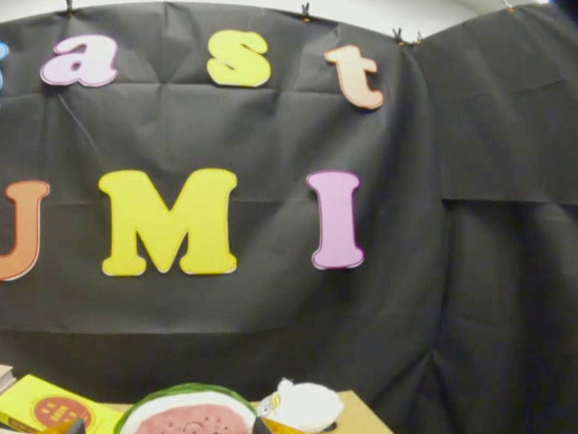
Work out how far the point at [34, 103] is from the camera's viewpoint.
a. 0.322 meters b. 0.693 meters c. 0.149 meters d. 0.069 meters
b

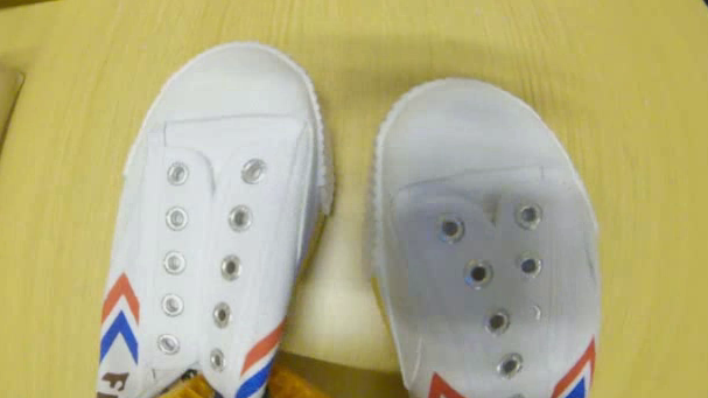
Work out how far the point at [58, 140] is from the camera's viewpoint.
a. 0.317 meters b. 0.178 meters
b

